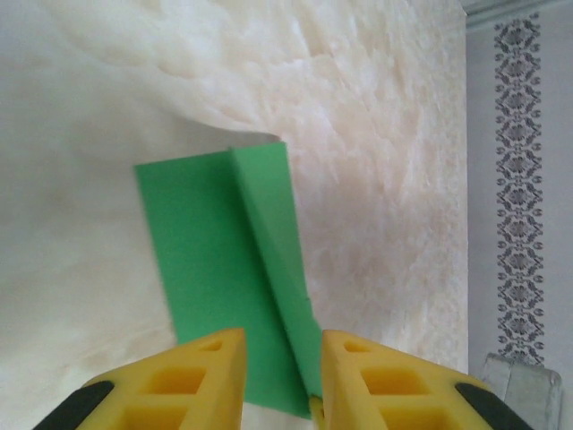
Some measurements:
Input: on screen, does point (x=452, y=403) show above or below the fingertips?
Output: In the 2D image, point (x=452, y=403) is below the fingertips.
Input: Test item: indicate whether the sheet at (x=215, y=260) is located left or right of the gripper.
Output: To bring the tool in line with the sheet at (x=215, y=260), nudge it left.
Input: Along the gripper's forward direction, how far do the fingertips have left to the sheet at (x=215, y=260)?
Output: The approach-axis offset between the TCP and the sheet at (x=215, y=260) is 7.5 cm.
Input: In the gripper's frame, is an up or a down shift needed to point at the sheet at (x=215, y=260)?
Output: To aim directly at the sheet at (x=215, y=260), the end effector must shift, in its own frame, down.
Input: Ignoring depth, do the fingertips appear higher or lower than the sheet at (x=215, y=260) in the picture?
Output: The fingertips are lower in the picture.
